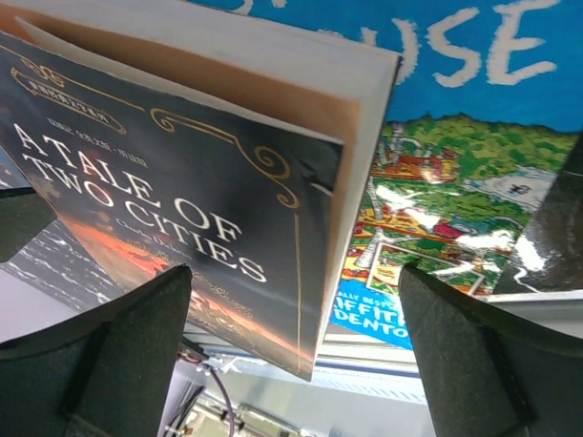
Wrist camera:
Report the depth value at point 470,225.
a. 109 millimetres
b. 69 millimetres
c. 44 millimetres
a. 109 millimetres
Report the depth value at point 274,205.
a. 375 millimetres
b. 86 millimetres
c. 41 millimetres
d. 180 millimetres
b. 86 millimetres
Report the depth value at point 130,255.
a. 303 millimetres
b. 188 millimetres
b. 188 millimetres
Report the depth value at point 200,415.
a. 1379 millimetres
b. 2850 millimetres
a. 1379 millimetres
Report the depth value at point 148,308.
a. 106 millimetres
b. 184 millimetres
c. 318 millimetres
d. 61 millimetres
a. 106 millimetres
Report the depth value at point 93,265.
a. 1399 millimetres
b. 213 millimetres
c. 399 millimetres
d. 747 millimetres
c. 399 millimetres
